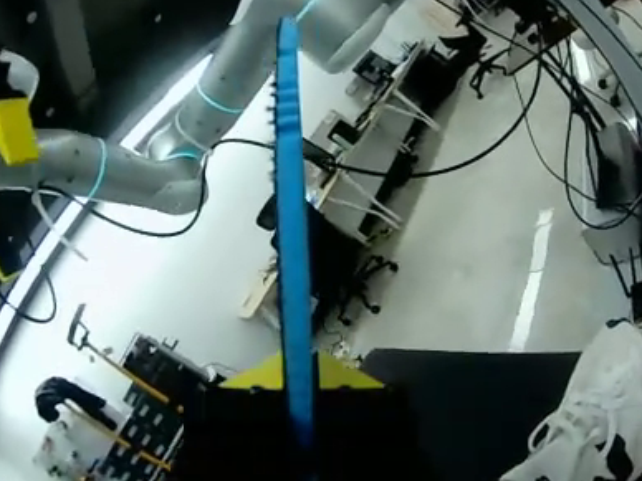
Taking depth into account, what's the distance between the spot at (217, 268) and the spot at (136, 124)? A rough figure will do. Reply in plain English.
Answer: ~1.6 m
Taking depth into account, what's the distance between the spot at (381, 139) and the spot at (133, 344)? A rough figure will do. Reply in plain English.
Answer: ~3.4 m
Taking depth into account, what's the distance between the spot at (128, 20) and the spot at (116, 101)? A rough figure will do. Reply in plain English.
Answer: ~0.9 m
which one is more distant the spot at (381, 139) or the spot at (229, 70)
Reply in plain English.
Answer: The spot at (381, 139), I'd say.
So how far away from us is the spot at (136, 124) in this picture? A rough figure will do. Reply in plain English.
Answer: Maybe 2.8 m.
Would you say the spot at (133, 344) or the spot at (116, 101) is farther from the camera? Reply in plain English.
Answer: It would be the spot at (116, 101).
Less than 6 m between the lens and the spot at (128, 20)?
Answer: Yep
